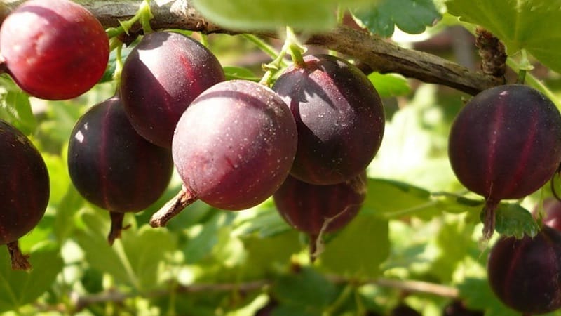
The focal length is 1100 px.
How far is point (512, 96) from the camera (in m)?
0.163
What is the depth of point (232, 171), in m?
0.145
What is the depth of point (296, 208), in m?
0.179
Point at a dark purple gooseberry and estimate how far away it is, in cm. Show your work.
Location: (232, 147)
Endpoints: (163, 225), (275, 94)
Span in the image = sqrt((275 - 163)**2 + (225 - 94)**2) = 172 px
Real span ~ 2.3 cm
Depth = focal length * real span / span in the image = 1100 * 2.3 / 172 = 14.7 cm
